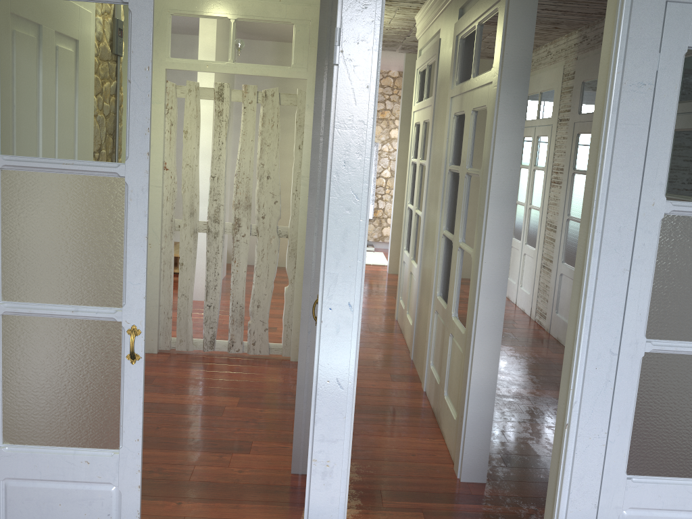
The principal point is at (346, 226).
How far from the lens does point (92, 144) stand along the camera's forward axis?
5.64ft

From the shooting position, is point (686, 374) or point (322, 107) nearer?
point (686, 374)

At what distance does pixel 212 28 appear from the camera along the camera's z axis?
5.91 metres

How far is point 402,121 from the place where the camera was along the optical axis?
26.4ft

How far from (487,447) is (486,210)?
125cm

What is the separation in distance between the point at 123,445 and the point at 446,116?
120 inches

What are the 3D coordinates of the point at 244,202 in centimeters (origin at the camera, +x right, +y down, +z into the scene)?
(-78, -18, 460)

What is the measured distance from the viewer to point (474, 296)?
10.1ft

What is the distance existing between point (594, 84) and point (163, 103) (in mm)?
3706

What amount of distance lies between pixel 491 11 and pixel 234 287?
2762 mm

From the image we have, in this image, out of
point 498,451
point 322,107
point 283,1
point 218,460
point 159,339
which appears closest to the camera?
point 322,107

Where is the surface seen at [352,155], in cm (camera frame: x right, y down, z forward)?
(2, -20, 172)

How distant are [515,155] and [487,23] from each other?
3.33m

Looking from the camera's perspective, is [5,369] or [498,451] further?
[498,451]

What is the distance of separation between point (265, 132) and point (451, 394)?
2.33 meters

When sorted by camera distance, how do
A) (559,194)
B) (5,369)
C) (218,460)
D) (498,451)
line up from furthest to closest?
1. (559,194)
2. (498,451)
3. (218,460)
4. (5,369)

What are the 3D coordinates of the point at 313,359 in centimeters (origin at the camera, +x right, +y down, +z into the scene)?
(-17, 68, 305)

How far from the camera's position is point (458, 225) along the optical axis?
3.60m

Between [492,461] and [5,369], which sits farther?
[492,461]

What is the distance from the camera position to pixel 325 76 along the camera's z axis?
2.86 m

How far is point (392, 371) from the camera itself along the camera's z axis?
4663 mm

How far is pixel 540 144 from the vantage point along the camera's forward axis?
260 inches

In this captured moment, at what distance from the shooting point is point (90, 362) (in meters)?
1.81
